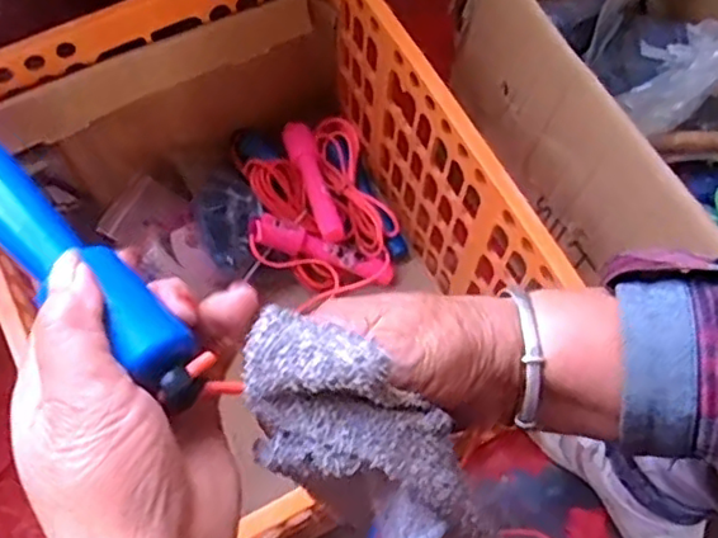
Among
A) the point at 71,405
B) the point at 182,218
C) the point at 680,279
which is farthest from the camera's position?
the point at 182,218

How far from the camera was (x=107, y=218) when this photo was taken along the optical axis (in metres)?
0.780

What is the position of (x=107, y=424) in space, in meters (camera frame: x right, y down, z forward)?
(-0.078, 0.048, 0.234)

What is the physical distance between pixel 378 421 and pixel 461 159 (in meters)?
0.407

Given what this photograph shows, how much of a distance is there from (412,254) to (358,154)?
5.28 inches

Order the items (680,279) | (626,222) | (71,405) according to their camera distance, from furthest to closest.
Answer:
(626,222)
(680,279)
(71,405)

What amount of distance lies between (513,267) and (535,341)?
363mm

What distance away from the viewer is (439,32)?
1.003 metres

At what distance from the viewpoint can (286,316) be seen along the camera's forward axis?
0.275 m

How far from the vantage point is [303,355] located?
0.870 feet

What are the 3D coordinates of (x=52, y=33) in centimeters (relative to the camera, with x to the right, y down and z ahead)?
(-27.7, -21.2, 67.9)

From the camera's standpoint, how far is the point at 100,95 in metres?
0.728

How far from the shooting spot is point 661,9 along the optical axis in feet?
3.052

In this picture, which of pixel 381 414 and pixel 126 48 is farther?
pixel 126 48

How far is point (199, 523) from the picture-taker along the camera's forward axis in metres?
0.252

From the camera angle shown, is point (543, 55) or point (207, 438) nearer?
point (207, 438)

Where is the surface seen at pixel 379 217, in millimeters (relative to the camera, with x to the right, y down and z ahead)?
(24, -58, 848)

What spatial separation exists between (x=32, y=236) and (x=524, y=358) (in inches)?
7.91

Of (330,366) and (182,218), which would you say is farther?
(182,218)

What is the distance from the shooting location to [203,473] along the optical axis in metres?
0.267

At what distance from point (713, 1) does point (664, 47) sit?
7.0cm

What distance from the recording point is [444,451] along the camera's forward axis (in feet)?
0.967

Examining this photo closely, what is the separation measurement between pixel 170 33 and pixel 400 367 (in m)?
0.554
